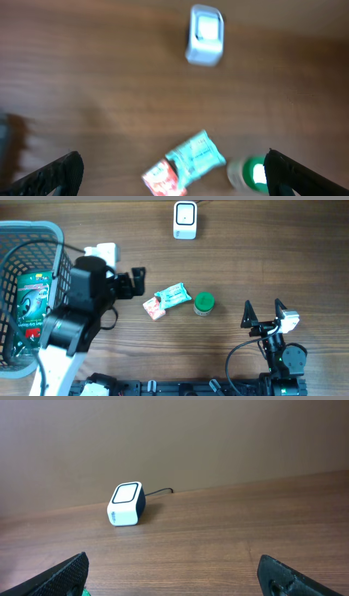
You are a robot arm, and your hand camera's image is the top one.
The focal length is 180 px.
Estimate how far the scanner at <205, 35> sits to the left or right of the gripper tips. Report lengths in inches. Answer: It comes to 3.0 inches to the right.
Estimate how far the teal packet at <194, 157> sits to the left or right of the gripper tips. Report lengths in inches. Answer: It comes to 1.6 inches to the right.
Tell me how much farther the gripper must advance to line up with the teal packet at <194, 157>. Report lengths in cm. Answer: 21.3 centimeters from the fingertips.
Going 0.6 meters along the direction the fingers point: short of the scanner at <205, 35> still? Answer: nope
